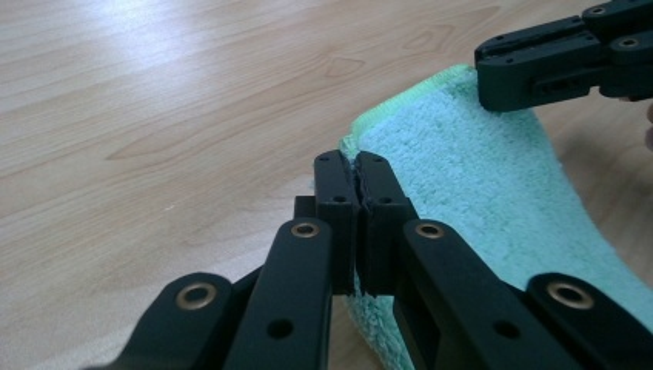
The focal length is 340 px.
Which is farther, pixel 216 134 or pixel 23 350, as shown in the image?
pixel 216 134

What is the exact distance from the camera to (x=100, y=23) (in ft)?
0.631

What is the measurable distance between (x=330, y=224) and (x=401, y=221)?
0.017 m

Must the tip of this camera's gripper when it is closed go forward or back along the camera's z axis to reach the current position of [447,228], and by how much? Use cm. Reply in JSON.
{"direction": "back", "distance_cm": 3.3}

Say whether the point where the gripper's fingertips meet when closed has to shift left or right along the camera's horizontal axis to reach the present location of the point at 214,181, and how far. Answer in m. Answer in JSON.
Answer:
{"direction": "left", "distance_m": 0.055}

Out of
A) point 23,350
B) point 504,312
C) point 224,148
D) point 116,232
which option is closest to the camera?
point 504,312

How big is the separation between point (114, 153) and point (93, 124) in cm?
2.1

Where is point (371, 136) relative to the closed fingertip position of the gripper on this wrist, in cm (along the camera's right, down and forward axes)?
(1.1, -1.2, 0.8)

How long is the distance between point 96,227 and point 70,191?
0.021 m

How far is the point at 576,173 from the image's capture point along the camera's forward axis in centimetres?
19.9

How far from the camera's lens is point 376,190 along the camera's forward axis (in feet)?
0.278

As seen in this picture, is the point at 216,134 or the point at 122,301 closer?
the point at 122,301

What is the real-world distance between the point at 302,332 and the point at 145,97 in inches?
6.46

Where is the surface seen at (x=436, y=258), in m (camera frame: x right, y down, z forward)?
(0.021, 0.014, 0.065)

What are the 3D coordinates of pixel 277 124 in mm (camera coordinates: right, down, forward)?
(-26, -32, 177)

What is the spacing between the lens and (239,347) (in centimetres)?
4.7

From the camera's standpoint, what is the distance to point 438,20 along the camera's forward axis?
10.38 inches

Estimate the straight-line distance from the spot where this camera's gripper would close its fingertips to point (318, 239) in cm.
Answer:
3.9

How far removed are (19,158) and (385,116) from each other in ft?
0.505

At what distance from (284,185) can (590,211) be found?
0.170m

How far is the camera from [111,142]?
0.153 metres

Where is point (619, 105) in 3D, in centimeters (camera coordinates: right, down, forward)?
(21.8, -5.9, 24.7)

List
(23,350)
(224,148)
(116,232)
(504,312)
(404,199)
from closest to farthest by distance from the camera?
(504,312) < (404,199) < (23,350) < (116,232) < (224,148)

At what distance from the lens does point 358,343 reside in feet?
0.416

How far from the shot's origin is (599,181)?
0.199 metres

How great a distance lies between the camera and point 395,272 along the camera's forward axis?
0.083 meters

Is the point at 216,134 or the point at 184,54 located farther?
the point at 184,54
